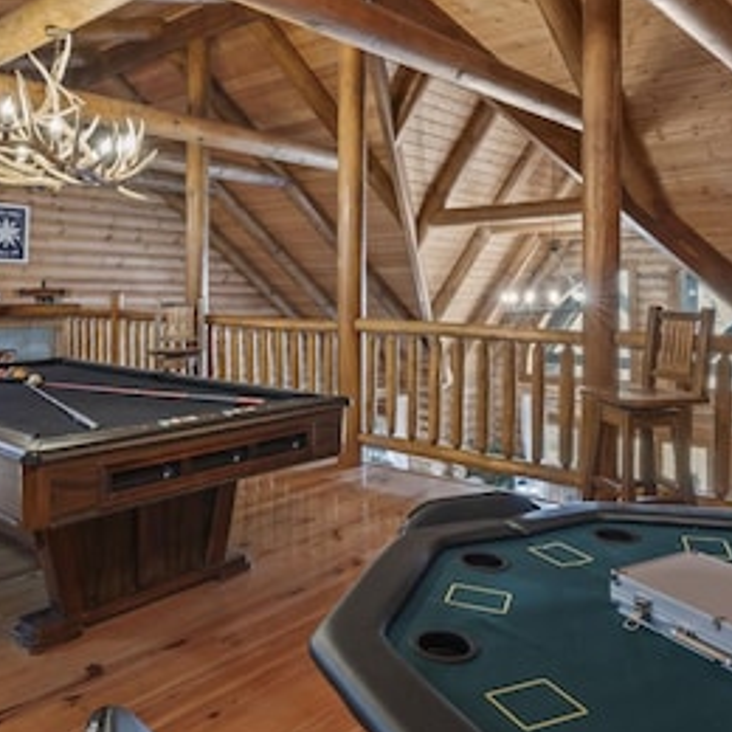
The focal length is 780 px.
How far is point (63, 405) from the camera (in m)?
3.134
